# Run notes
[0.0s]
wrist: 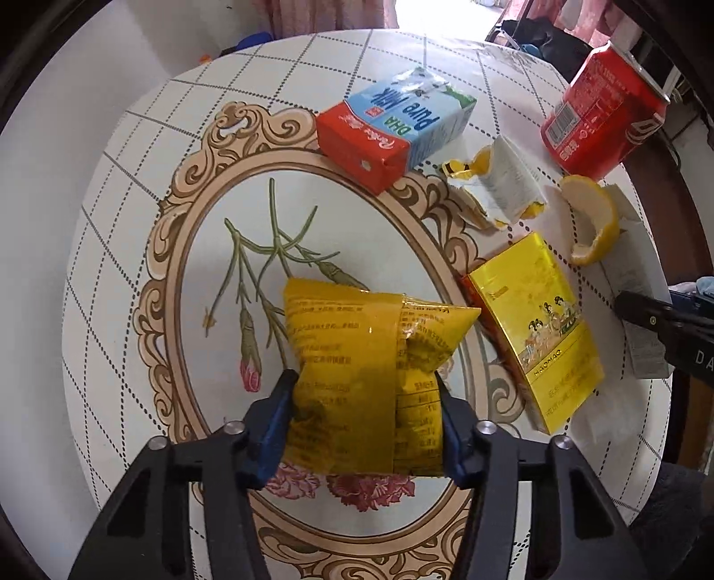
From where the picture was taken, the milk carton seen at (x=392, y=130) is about 3.9 inches away.
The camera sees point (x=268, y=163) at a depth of 4.8 inches.
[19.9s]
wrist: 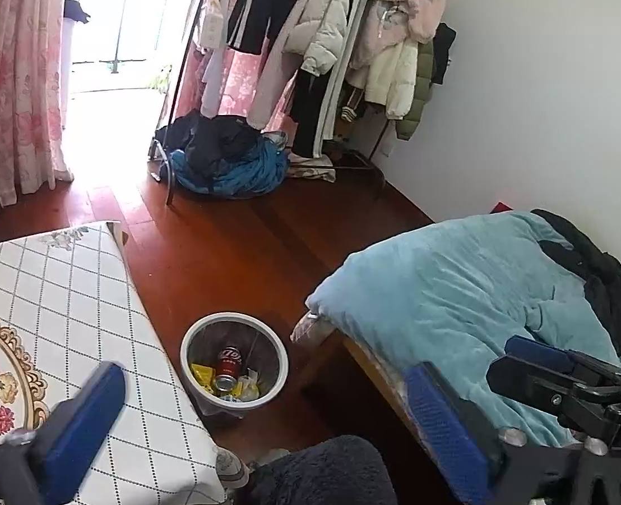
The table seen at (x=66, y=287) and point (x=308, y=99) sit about 52.6 inches from each other.
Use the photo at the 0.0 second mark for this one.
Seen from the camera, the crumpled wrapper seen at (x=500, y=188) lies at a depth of 4.4 inches.
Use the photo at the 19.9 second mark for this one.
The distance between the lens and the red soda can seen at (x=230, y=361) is 32.2 inches.
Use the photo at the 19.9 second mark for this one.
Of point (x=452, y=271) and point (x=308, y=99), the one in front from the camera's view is point (x=452, y=271).
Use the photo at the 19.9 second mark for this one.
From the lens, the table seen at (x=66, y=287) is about 19.5 inches away.
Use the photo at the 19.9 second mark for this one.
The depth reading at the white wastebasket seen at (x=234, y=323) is 31.9 inches.
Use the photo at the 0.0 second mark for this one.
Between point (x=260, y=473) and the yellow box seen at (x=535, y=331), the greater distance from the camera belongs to the yellow box seen at (x=535, y=331).
